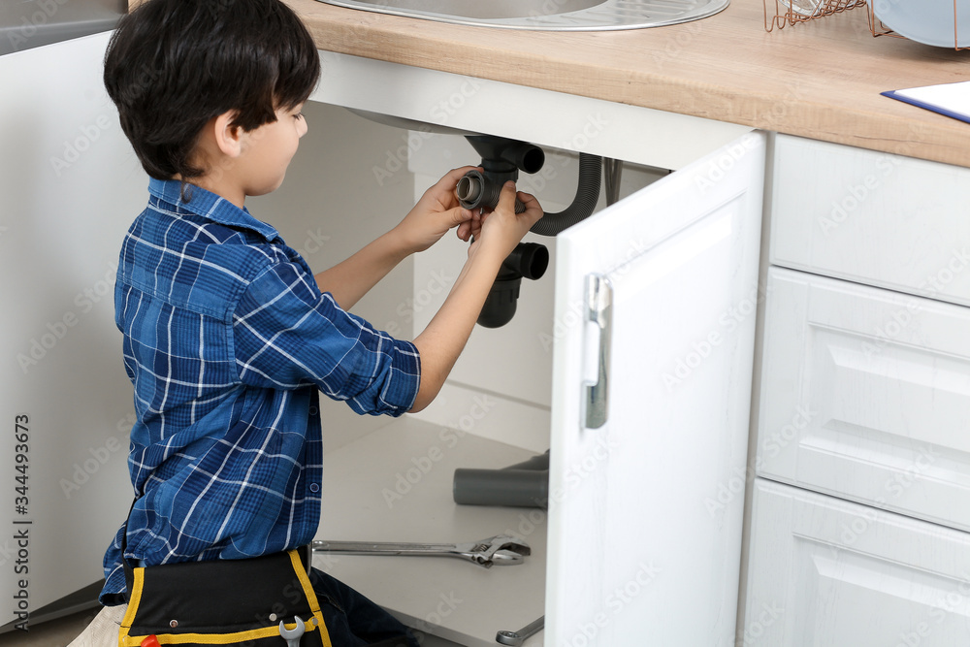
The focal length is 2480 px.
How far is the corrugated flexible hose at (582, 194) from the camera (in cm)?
286.3
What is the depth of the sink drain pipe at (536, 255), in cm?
278.7
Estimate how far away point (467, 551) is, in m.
3.11
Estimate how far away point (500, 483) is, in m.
3.25
